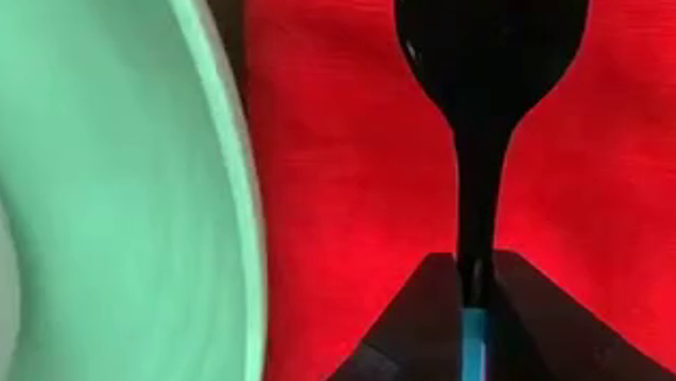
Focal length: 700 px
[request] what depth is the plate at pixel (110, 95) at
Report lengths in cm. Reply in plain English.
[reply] The plate at pixel (110, 95) sits about 15 centimetres away.
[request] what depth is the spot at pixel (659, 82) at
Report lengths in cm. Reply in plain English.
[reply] The spot at pixel (659, 82) sits about 11 centimetres away.
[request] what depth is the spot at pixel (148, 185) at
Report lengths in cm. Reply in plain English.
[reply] The spot at pixel (148, 185) sits about 15 centimetres away.
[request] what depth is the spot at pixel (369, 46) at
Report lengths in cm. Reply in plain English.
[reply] The spot at pixel (369, 46) sits about 13 centimetres away.
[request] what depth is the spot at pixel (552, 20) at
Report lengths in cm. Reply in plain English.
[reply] The spot at pixel (552, 20) sits about 9 centimetres away.
